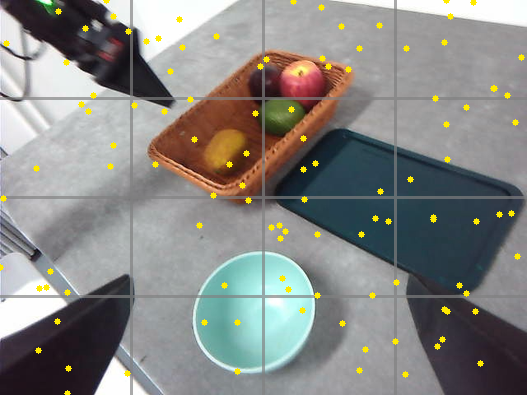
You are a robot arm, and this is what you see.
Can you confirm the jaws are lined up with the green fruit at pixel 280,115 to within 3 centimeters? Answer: Yes.
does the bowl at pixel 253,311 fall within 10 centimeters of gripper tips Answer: No.
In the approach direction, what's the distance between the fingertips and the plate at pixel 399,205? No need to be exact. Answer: 32 centimeters.
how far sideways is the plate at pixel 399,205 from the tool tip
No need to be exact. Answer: Right 16 centimeters.
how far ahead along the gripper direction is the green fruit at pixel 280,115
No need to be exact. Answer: 43 centimeters.
